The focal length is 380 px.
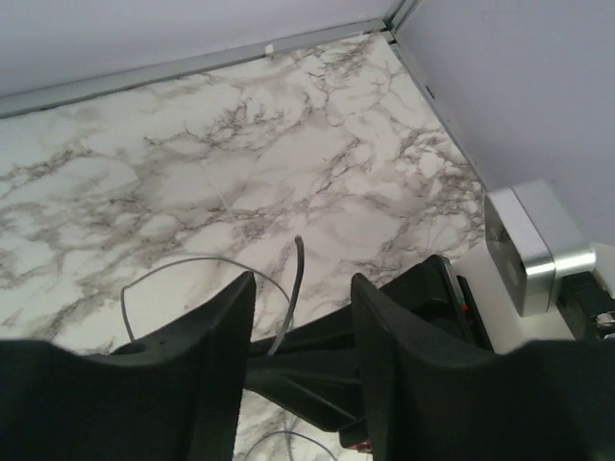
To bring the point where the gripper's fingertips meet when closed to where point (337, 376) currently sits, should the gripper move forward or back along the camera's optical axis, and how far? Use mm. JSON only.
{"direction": "forward", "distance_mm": 25}

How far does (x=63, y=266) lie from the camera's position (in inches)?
15.41

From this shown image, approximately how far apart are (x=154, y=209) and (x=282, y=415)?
27.8 cm

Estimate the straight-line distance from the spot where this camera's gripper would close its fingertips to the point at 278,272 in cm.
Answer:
32.4

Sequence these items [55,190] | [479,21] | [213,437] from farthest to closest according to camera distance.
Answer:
[479,21], [55,190], [213,437]

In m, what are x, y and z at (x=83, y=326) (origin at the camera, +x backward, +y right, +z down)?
(-0.381, -0.229, 0.096)

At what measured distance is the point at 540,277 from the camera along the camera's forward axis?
0.132 metres

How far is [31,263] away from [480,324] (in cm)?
42.0

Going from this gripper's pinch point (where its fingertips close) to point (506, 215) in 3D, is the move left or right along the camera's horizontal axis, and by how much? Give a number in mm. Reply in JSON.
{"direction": "right", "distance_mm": 83}

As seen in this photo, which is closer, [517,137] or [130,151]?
[130,151]

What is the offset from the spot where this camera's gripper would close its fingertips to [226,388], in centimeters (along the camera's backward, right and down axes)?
(4.6, -1.6, 2.6)

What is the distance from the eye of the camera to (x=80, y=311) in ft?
1.259

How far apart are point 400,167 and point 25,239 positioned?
498 mm

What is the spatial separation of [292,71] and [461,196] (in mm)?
339

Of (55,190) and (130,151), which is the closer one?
(55,190)

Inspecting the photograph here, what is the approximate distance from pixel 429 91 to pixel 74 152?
0.624 meters

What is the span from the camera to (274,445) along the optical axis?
406 millimetres

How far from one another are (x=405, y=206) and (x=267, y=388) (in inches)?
16.83

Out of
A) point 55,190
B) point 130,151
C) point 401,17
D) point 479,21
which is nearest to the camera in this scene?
point 55,190

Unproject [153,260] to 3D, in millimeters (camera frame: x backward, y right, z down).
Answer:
(-424, -174, 33)

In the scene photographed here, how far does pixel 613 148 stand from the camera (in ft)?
1.773

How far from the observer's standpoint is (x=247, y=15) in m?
0.539

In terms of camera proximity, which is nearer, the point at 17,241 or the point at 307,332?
the point at 307,332

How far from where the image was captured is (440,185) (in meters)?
0.612

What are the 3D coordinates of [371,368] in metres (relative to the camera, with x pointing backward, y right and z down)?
(-0.112, 0.019, 0.041)

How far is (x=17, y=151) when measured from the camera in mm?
411

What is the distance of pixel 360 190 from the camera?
1.816ft
